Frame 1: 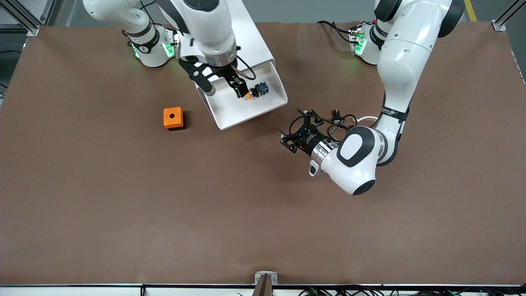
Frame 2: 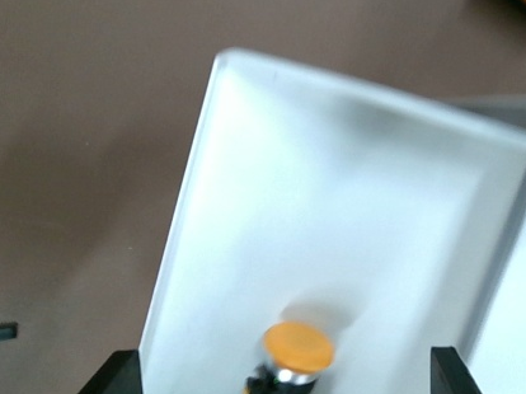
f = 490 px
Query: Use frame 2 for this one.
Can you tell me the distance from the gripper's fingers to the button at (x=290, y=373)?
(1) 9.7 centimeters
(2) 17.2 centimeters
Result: 1
